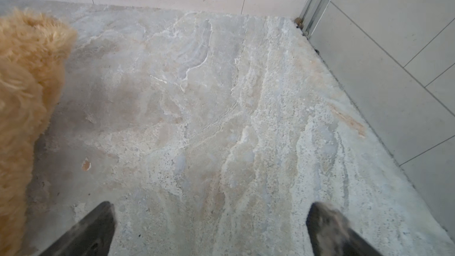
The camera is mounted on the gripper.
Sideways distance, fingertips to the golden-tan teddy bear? left 152 millimetres
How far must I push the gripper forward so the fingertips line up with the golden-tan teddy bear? approx. 93 millimetres
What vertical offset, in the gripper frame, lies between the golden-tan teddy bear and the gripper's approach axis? up 51 millimetres
